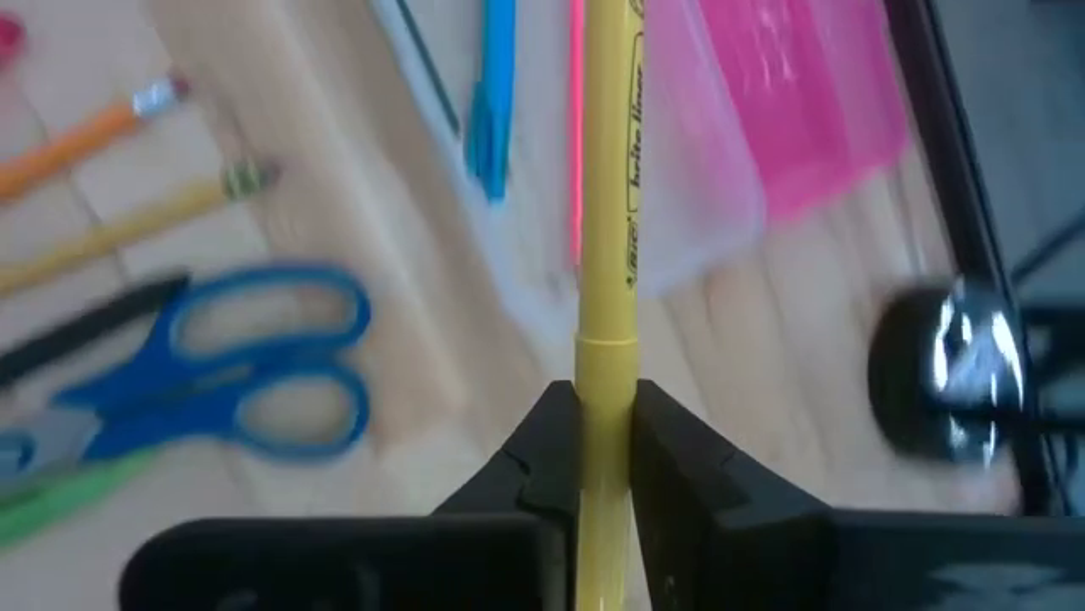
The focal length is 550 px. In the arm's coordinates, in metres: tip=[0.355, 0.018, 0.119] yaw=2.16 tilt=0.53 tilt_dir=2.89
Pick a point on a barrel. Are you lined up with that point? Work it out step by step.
Barrel: pixel (606, 367)
Spot straight below the gripper: (440, 349)
Error right in the image ≈ -0.008 m, ignoring height (the point only appears right of the landing spot because of the viewpoint)
Error up in the image ≈ 0.009 m, ignoring height (the point only appears below the landing spot because of the viewpoint)
Image right, in the arm's axes = (cos(yaw), sin(yaw)) = (cos(2.16), sin(2.16)) = (-0.556, 0.831)
Image up, in the arm's axes = (-sin(yaw), cos(yaw)) = (-0.831, -0.556)
Move = error right × image right + error up × image up = -0.008 × (-0.556, 0.831) + 0.009 × (-0.831, -0.556) = (-0.003, -0.012) m
New position = tip + move = (0.355, 0.018) + (-0.003, -0.012) = (0.352, 0.006) m
Length of the move = √((-0.003)² + (-0.012)²) = 0.012 m
Lined up (within 0.02 m)? 0.012 < 0.02, so yes
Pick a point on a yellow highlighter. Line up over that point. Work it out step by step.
Yellow highlighter: pixel (606, 202)
Spot straight below the gripper: (440, 349)
Error right in the image ≈ -0.009 m, ignoring height (the point only appears right of the landing spot because of the viewpoint)
Error up in the image ≈ 0.036 m
Image right, in the arm's axes = (cos(yaw), sin(yaw)) = (cos(2.16), sin(2.16)) = (-0.556, 0.831)
Image up, in the arm's axes = (-sin(yaw), cos(yaw)) = (-0.831, -0.556)
Move = error right × image right + error up × image up = -0.009 × (-0.556, 0.831) + 0.036 × (-0.831, -0.556) = (-0.025, -0.027) m
New position = tip + move = (0.355, 0.018) + (-0.025, -0.027) = (0.330, -0.009) m
Length of the move = √((-0.025)² + (-0.027)²) = 0.037 m
Lined up to begin with (within 0.02 m)? 0.037 ≥ 0.02, so no
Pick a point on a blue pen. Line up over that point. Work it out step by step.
Blue pen: pixel (492, 102)
Spot straight below the gripper: (440, 349)
Error right in the image ≈ 0.018 m
Error up in the image ≈ 0.103 m
Image right, in the arm's axes = (cos(yaw), sin(yaw)) = (cos(2.16), sin(2.16)) = (-0.556, 0.831)
Image up, in the arm's axes = (-sin(yaw), cos(yaw)) = (-0.831, -0.556)
Move = error right × image right + error up × image up = 0.018 × (-0.556, 0.831) + 0.103 × (-0.831, -0.556) = (-0.096, -0.042) m
New position = tip + move = (0.355, 0.018) + (-0.096, -0.042) = (0.259, -0.024) m
Length of the move = √((-0.096)² + (-0.042)²) = 0.105 m
Lined up to begin with (within 0.02 m)? 0.105 ≥ 0.02, so no
